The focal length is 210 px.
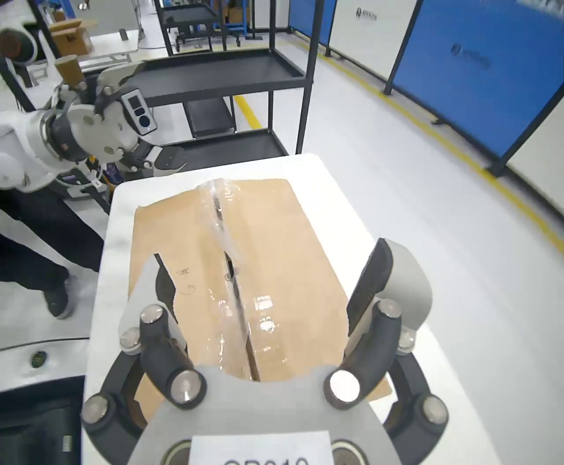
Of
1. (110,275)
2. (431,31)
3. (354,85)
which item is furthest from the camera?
(354,85)

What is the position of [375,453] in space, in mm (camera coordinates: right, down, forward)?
(25, 57, 52)

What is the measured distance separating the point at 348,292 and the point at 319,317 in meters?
0.21

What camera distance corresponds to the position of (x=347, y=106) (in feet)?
6.72

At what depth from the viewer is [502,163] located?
61.87 inches

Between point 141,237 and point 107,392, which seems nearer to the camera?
point 107,392

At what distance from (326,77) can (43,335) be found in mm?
3147

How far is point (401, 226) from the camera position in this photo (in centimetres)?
126.2

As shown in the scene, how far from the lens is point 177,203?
0.31 metres

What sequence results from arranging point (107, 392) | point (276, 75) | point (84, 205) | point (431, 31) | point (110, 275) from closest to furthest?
point (107, 392) → point (110, 275) → point (276, 75) → point (84, 205) → point (431, 31)

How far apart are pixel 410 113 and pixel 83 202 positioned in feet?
9.33

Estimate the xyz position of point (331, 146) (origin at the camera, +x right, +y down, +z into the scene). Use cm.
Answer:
(42.0, -66.5, 164.4)

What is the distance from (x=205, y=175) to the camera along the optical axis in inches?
23.24

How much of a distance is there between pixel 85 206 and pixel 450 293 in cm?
205.5

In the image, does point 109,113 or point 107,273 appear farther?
point 107,273

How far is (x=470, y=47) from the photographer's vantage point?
1.52 m

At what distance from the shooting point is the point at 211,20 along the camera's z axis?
1110 mm

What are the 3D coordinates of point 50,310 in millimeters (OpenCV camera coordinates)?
(-911, 311, 808)

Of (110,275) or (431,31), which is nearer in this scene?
(110,275)

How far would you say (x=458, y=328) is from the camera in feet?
3.15

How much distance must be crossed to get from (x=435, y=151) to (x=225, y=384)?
226.7 centimetres

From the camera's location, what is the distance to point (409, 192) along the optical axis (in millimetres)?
1427

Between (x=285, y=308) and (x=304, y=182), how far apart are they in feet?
1.37
